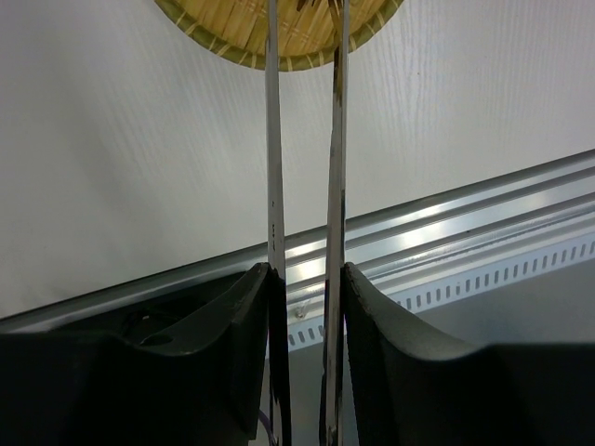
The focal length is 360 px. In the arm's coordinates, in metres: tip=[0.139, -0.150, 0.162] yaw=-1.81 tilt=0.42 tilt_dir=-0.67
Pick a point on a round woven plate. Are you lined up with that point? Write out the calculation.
Round woven plate: at (228, 27)
Where the gripper would land: (270, 156)
Gap right in the picture ≈ -0.023 m
Gap up in the picture ≈ 0.090 m
Picture right, in the arm's axes = (cos(yaw), sin(yaw)) = (cos(-1.81), sin(-1.81)) = (-0.237, -0.972)
Picture up, in the arm's axes = (-sin(yaw), cos(yaw)) = (0.972, -0.237)
Move = gap right × picture right + gap up × picture up = -0.023 × (-0.237, -0.972) + 0.090 × (0.972, -0.237) = (0.093, 0.001) m
Goal = tip + move = (0.139, -0.150) + (0.093, 0.001) = (0.232, -0.149) m
Length of the move = √(0.093² + 0.001²) = 0.093 m
Lined up (within 0.02 m)? 0.093 ≥ 0.02, so no
